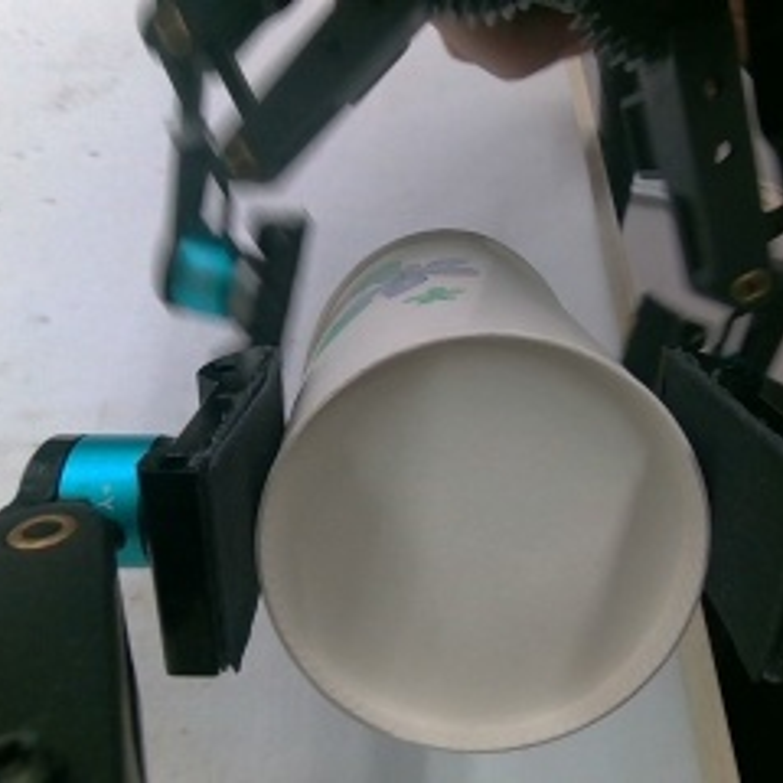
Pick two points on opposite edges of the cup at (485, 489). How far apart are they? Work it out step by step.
Physical size ≈ 5.1 cm
Opposite edges: (297, 665), (617, 367)
Apparent size = sqrt((617 - 297)^2 + (665 - 367)^2) = 437 px
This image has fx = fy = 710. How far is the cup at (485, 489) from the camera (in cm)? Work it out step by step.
Distance = focal length * physical size / apparent size = 710 * 5.1 / 437 = 8.3 cm
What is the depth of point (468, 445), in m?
0.081
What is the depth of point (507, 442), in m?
0.080
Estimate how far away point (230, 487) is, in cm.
8.2
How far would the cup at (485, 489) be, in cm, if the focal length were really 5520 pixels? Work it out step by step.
Distance = focal length * physical size / apparent size = 5520 * 5.1 / 437 = 64.4 cm
